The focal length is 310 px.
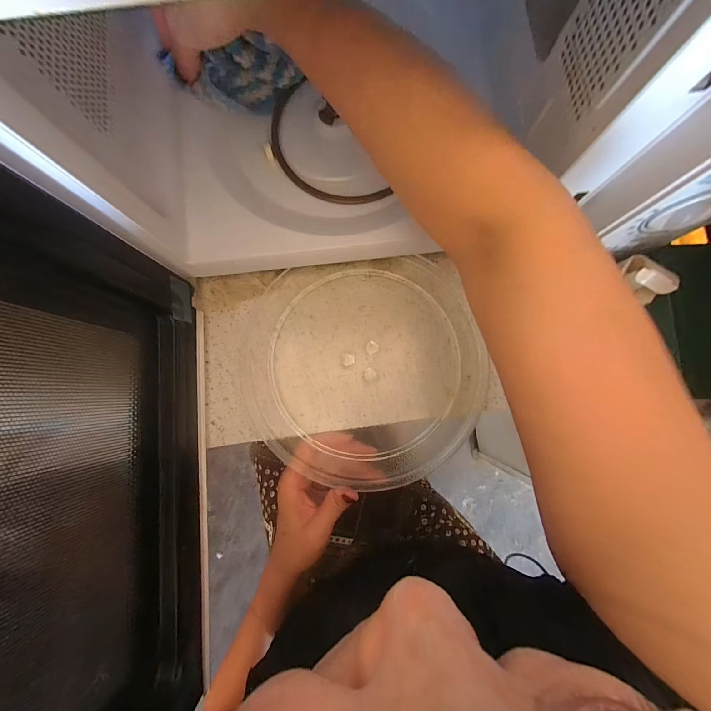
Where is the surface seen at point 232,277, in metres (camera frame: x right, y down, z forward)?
(-0.130, -0.084, 0.328)

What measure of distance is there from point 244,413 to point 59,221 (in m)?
0.199

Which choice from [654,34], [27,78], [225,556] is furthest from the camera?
[225,556]

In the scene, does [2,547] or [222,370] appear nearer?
[2,547]

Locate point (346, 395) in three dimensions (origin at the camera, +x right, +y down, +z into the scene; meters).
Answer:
(-0.009, 0.040, 0.311)

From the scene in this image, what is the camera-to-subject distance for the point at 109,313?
0.708ft

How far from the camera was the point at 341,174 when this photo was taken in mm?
321

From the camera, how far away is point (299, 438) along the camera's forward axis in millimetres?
303

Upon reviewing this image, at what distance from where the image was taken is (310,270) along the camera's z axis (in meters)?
0.327

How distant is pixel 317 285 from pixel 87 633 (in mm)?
303

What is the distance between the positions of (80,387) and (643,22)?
0.362 m

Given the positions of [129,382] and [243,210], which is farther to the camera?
[243,210]

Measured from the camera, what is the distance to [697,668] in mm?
106

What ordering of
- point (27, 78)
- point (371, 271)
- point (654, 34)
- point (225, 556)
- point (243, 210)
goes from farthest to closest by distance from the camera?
point (225, 556) > point (371, 271) > point (243, 210) > point (27, 78) > point (654, 34)

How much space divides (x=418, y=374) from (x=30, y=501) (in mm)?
285

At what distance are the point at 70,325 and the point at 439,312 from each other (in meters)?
0.293

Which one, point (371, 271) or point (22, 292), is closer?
point (22, 292)

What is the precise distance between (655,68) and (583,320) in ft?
0.394

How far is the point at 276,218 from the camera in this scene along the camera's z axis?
0.300m

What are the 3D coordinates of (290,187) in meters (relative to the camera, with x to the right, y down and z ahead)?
(-0.064, -0.166, 0.306)

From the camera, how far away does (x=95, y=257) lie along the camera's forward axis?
0.199 meters

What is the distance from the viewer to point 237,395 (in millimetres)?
314

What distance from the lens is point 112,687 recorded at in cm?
19.0
